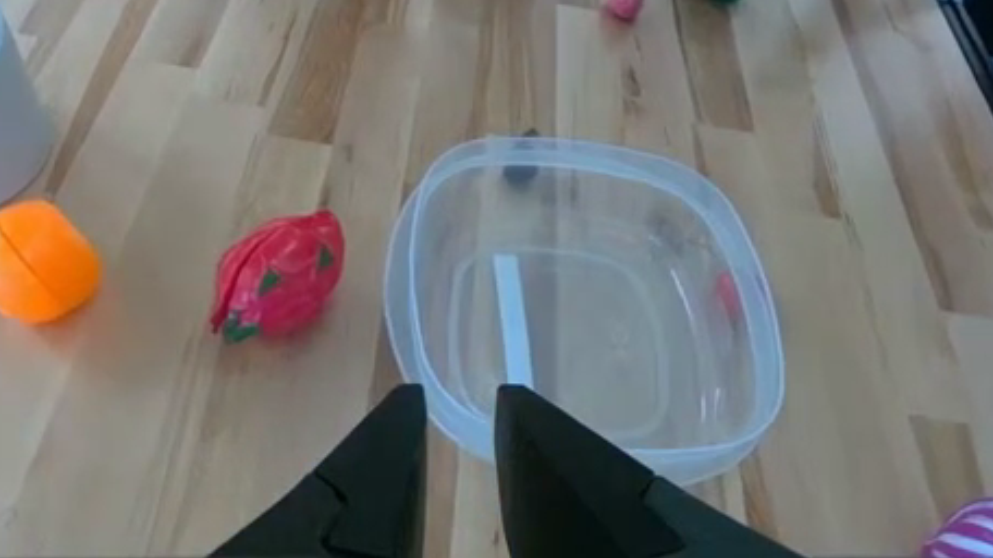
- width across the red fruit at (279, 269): 0.06m
